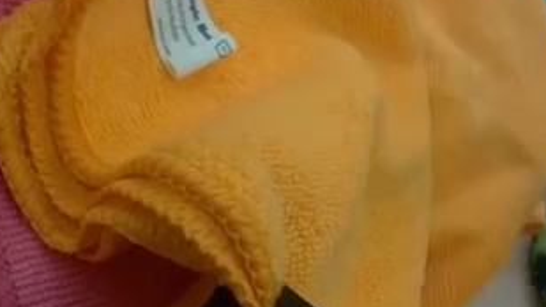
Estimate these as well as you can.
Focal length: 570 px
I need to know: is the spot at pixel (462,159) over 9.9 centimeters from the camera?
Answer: Yep.
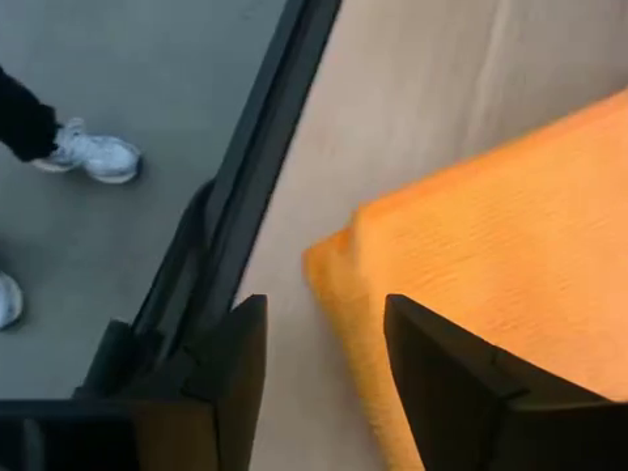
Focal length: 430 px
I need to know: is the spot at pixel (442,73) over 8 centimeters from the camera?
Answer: Yep.
